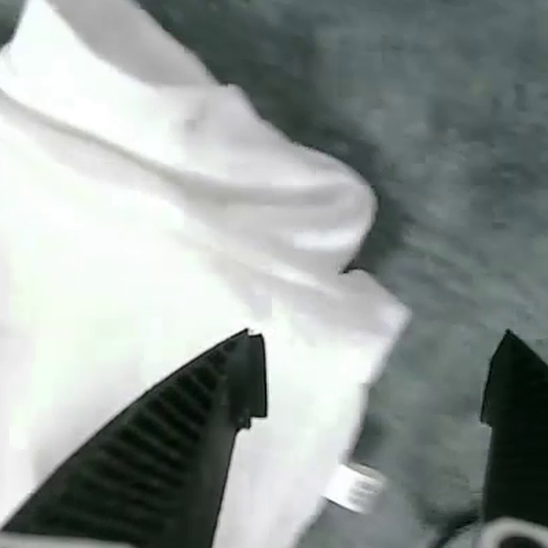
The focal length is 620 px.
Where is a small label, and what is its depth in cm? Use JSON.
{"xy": [353, 489], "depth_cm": 16.5}
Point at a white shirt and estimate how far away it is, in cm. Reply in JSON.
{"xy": [56, 289], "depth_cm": 15.5}
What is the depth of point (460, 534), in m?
0.176
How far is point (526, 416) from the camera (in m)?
0.102
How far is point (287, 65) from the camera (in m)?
0.141
